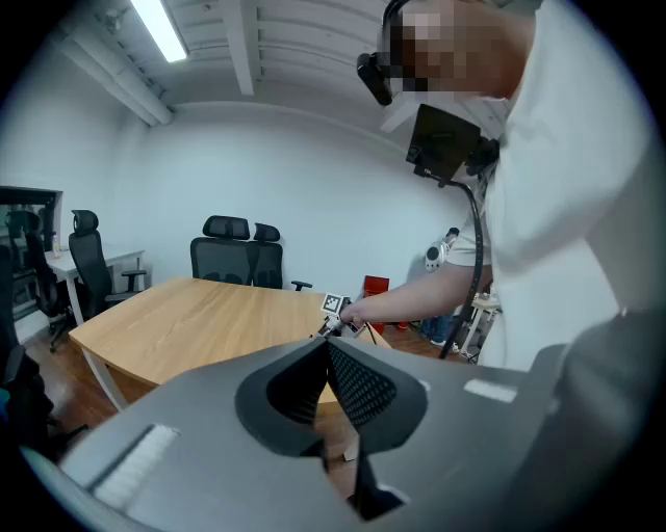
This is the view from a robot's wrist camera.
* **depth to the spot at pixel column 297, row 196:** 1.41 meters
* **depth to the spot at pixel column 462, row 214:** 1.94 meters
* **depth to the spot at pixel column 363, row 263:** 1.71 meters
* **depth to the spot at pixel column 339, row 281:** 1.69 meters
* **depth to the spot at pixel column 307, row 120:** 1.24 meters
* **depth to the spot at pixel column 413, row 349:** 1.46 meters
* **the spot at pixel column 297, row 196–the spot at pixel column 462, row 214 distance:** 2.39 meters
